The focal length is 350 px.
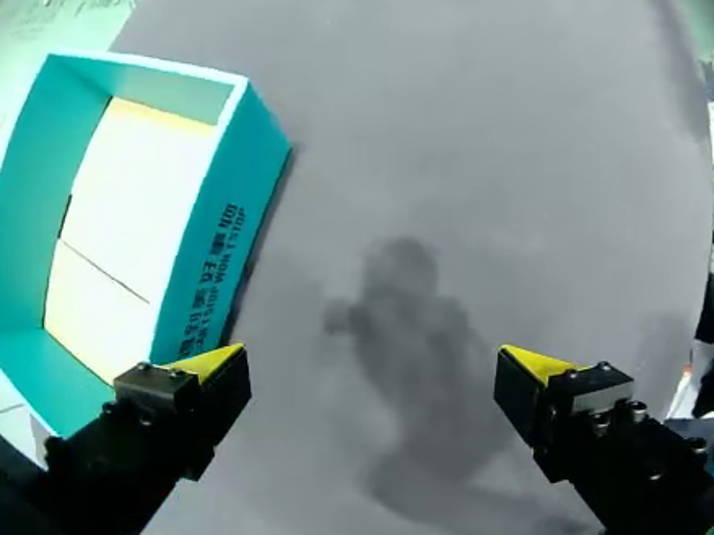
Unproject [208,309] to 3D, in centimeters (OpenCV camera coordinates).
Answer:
(-13.0, 3.9, 28.2)

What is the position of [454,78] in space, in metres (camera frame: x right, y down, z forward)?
(0.106, -0.208, 0.329)

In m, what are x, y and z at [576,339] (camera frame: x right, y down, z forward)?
(0.244, 0.088, 0.327)

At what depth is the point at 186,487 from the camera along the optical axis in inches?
13.77

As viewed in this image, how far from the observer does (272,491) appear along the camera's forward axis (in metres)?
0.345

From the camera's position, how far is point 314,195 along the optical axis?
0.336 meters

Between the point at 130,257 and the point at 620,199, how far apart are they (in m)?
0.586

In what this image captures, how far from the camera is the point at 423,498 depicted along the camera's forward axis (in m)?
0.338

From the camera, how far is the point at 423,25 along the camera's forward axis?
329 mm

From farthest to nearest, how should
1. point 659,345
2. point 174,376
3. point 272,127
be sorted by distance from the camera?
point 659,345
point 272,127
point 174,376

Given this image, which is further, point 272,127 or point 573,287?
point 573,287

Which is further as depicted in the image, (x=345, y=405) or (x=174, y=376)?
(x=345, y=405)

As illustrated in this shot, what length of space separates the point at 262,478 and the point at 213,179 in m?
0.338

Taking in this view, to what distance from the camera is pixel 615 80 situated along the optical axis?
12.53 inches

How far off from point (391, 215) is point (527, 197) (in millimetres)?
149

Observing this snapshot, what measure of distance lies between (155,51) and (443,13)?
388mm

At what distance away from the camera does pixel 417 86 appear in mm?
331

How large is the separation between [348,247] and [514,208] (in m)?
0.177

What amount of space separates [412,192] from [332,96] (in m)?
0.135

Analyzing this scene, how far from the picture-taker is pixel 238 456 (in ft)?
1.134

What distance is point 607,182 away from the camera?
322 millimetres

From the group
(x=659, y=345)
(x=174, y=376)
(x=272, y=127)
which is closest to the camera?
(x=174, y=376)

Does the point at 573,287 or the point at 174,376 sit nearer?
the point at 174,376
